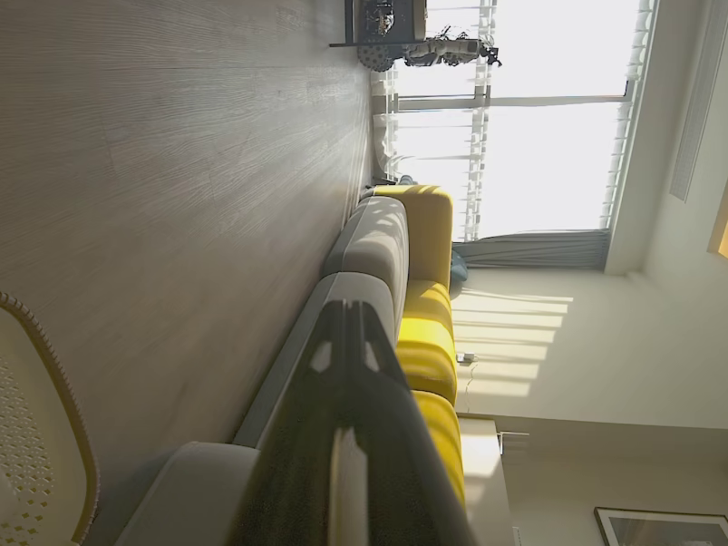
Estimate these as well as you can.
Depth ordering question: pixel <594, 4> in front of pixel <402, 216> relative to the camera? No
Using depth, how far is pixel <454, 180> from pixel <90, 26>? 11.8 feet
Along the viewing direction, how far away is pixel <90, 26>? 2.1 feet
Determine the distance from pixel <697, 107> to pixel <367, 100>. 8.5 feet
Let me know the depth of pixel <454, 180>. 13.0 feet
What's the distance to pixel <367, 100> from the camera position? 11.1 feet
